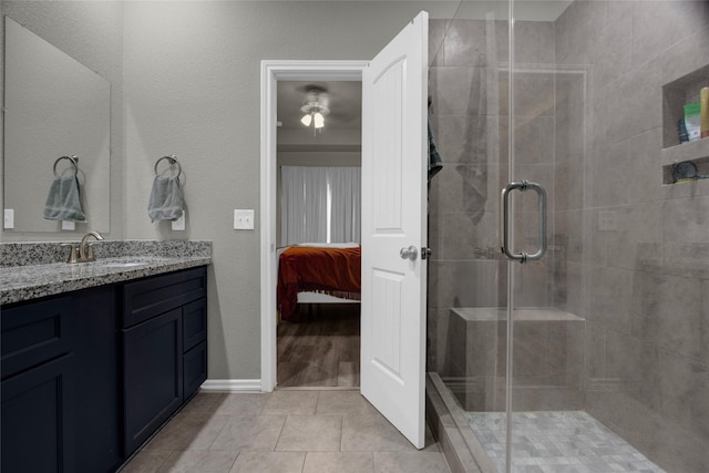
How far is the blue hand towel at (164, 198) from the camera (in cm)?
211.3
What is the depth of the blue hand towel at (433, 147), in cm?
180.2
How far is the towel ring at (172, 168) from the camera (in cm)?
218.2
